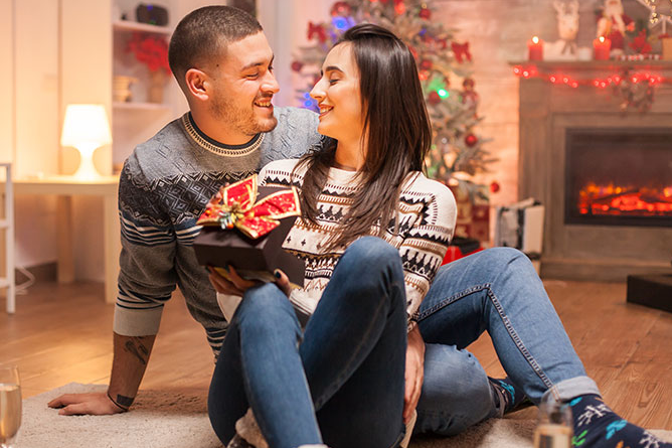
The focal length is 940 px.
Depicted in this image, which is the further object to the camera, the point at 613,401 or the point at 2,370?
the point at 613,401

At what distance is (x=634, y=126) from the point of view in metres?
5.43

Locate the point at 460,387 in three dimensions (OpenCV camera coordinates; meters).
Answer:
(0.26, 0.34, 1.97)

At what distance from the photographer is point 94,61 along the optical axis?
4974 millimetres

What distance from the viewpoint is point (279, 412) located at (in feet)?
4.89

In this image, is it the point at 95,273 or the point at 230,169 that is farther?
the point at 95,273

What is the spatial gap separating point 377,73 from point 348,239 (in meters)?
0.36

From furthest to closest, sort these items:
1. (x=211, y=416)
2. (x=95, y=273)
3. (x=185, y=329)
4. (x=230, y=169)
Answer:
(x=95, y=273) → (x=185, y=329) → (x=230, y=169) → (x=211, y=416)

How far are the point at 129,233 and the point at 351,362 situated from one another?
754 mm

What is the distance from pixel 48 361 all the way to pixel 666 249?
3.63m

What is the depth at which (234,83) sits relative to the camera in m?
2.13

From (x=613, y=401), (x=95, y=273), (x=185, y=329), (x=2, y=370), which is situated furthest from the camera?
(x=95, y=273)

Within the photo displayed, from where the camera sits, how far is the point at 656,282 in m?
4.27

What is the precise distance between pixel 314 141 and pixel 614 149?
3651mm

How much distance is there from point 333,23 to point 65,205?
180 centimetres

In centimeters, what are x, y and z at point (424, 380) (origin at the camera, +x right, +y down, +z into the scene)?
(18, 31, 191)

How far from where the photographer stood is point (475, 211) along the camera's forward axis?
5.57 metres

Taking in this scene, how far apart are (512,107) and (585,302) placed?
1.89 m

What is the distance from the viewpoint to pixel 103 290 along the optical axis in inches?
189

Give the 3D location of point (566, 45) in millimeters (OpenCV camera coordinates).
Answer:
(1338, -1033, 5509)

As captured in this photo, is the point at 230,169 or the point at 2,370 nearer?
the point at 2,370

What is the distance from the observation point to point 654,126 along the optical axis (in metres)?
5.39

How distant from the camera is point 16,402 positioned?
4.91ft
